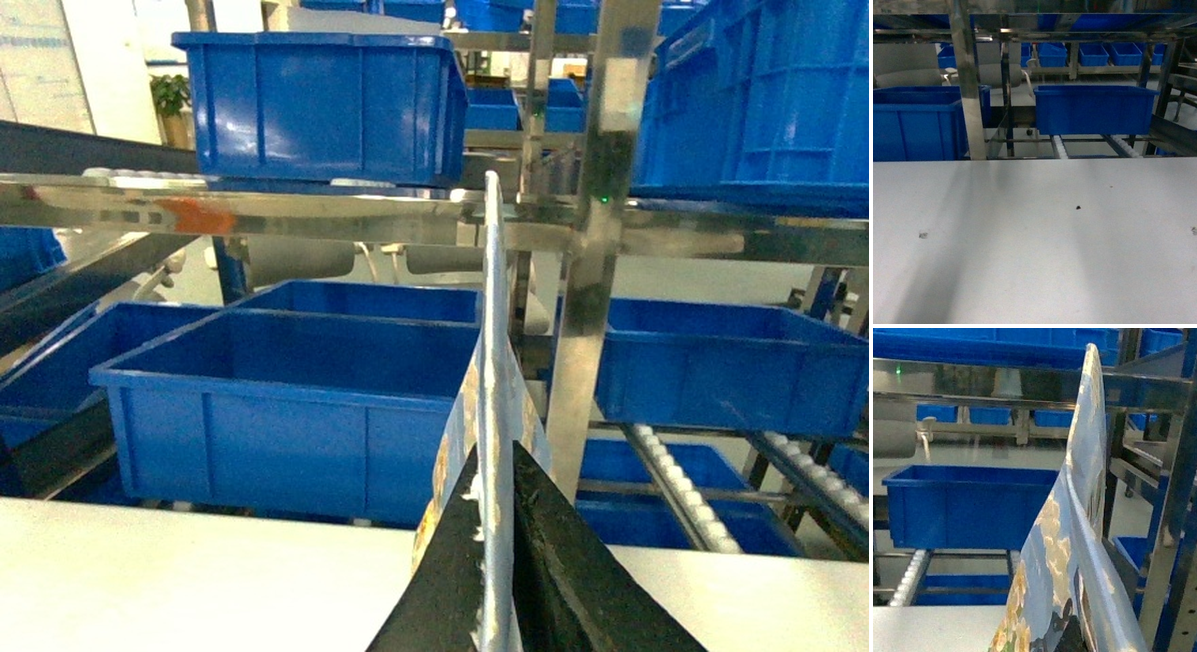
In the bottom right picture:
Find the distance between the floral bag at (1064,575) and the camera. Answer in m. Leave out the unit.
0.116
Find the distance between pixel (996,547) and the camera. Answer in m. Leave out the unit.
1.087
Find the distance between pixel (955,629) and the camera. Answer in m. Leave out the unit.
0.590
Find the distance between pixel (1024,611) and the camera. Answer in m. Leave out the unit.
0.146
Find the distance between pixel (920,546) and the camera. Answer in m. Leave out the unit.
1.068
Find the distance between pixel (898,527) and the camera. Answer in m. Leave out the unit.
1.053
